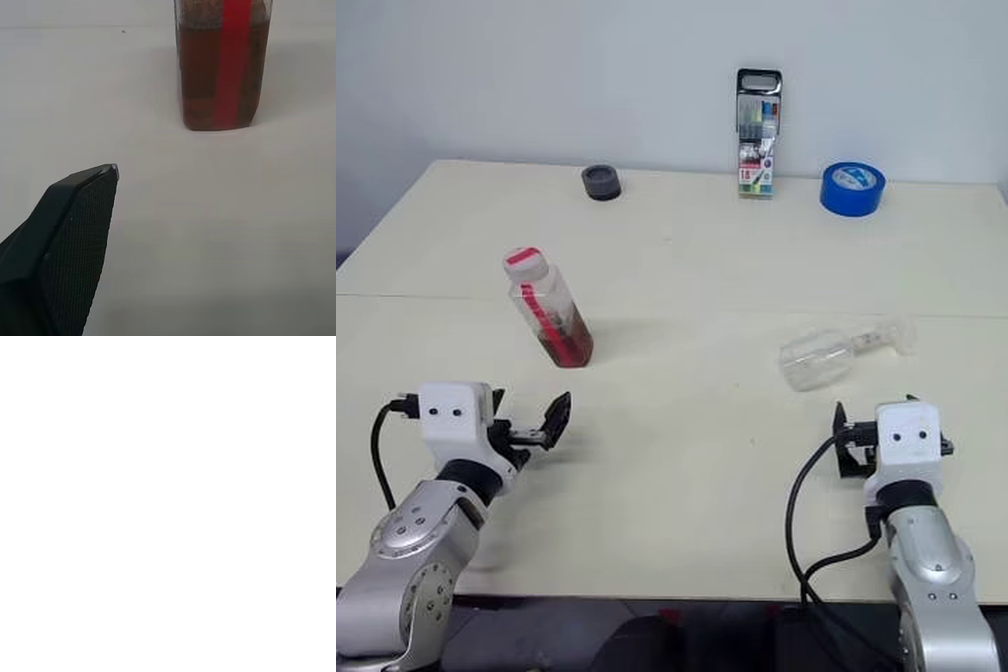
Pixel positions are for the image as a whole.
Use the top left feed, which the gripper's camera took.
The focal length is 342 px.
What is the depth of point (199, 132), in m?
0.181
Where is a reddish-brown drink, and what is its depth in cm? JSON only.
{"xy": [200, 73], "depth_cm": 16.3}
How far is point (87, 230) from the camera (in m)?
0.077
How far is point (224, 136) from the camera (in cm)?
17.9
